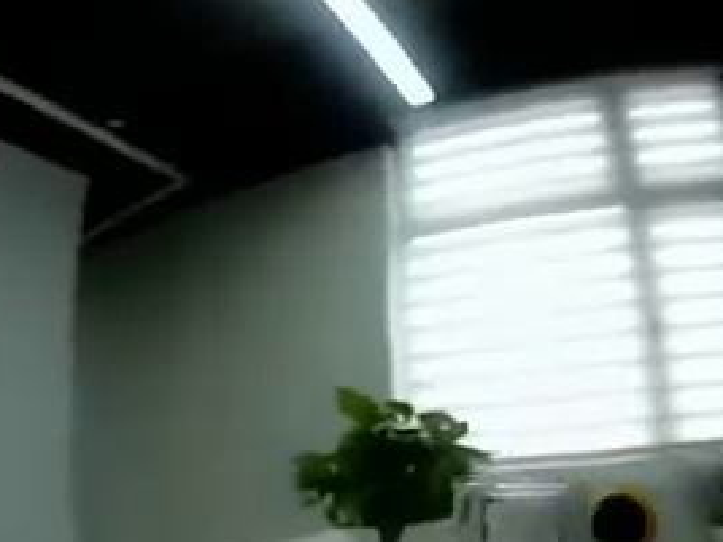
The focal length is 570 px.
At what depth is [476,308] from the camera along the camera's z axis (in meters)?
2.560

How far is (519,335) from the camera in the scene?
2.428 m

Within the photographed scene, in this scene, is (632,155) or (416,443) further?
(632,155)

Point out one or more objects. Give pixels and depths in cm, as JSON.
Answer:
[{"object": "potted plant", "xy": [389, 470], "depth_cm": 92.5}]

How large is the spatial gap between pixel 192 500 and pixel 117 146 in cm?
194.6

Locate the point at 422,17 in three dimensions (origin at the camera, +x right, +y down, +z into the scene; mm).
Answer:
(215, -1187, 2484)

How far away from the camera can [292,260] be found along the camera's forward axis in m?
3.052

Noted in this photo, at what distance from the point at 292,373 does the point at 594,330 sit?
58.10 inches

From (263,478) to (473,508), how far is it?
287.3cm

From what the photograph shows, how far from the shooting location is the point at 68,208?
2871 millimetres

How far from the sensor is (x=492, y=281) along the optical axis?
2.558 m

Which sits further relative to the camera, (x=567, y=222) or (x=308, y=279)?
(x=308, y=279)

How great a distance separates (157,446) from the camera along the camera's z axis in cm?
317.1

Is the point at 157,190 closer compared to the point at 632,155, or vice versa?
the point at 632,155

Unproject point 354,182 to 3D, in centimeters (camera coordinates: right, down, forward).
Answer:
(-4.7, -46.9, 301.8)

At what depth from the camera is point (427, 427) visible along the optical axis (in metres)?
1.011

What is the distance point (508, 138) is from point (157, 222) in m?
2.332

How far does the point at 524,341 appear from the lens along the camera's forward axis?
241.0cm
